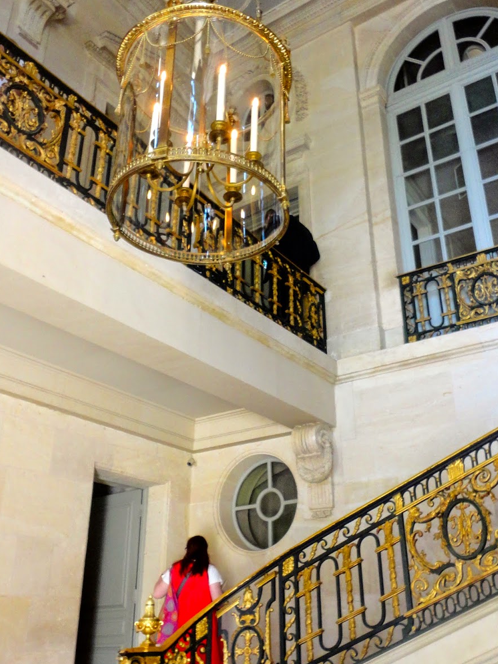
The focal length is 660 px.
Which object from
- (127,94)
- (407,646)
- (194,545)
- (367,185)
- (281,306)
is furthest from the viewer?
(367,185)

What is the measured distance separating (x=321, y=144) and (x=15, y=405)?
14.4 feet

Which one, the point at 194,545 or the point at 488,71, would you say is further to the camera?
the point at 488,71

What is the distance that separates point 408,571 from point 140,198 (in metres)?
2.33

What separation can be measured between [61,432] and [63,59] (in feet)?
13.1

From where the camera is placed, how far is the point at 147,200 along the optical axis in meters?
2.87

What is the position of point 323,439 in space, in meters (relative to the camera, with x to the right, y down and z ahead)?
(0.65, 0.93, 5.71)

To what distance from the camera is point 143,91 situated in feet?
8.22

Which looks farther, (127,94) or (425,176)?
(425,176)

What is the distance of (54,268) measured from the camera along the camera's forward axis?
11.7ft

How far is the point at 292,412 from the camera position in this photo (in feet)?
17.8

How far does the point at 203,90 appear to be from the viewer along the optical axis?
243 cm

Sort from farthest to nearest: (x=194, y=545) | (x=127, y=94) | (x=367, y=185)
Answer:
(x=367, y=185) → (x=194, y=545) → (x=127, y=94)

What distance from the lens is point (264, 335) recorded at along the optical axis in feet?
16.7

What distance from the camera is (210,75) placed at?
8.07ft

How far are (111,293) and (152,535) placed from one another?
9.80ft

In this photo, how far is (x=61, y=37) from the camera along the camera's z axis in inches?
273

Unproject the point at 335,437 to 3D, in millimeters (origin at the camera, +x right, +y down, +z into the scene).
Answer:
(769, 933, 5825)

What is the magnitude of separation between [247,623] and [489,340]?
2954 millimetres

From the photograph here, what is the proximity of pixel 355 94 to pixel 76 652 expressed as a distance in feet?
20.6

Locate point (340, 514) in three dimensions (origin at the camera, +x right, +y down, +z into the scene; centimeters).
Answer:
(77, 154, 557)

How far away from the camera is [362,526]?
510cm
